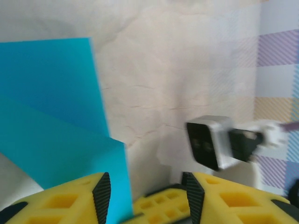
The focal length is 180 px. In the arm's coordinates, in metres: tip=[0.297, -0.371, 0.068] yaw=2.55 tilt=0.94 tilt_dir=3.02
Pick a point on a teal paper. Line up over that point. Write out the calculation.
Teal paper: at (51, 117)
Spot straight below the gripper: (113, 169)
Gap right in the picture ≈ -0.027 m
Gap up in the picture ≈ 0.033 m
Picture right, in the arm's axes = (cos(yaw), sin(yaw)) = (cos(2.55), sin(2.55)) = (-0.830, 0.558)
Picture up, in the arm's axes = (-sin(yaw), cos(yaw)) = (-0.558, -0.830)
Move = gap right × picture right + gap up × picture up = -0.027 × (-0.830, 0.558) + 0.033 × (-0.558, -0.830) = (0.004, -0.042) m
Target = tip + move = (0.297, -0.371) + (0.004, -0.042) = (0.301, -0.413) m
Length of the move = √(0.004² + (-0.042)²) = 0.042 m
Lined up before moving (within 0.02 m)? 0.042 ≥ 0.02, so no
